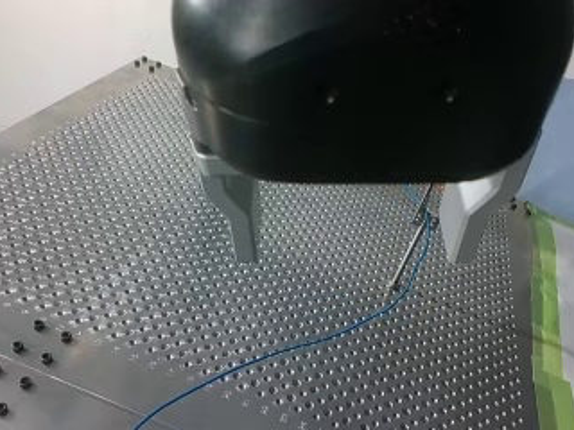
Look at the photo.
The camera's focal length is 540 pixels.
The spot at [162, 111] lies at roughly 0.961 m from the camera.
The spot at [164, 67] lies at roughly 1.108 m from the camera.
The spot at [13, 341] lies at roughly 0.527 m from the camera.
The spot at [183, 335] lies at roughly 0.581 m from the camera.
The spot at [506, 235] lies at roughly 0.921 m from the camera.
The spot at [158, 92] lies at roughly 1.017 m from the camera.
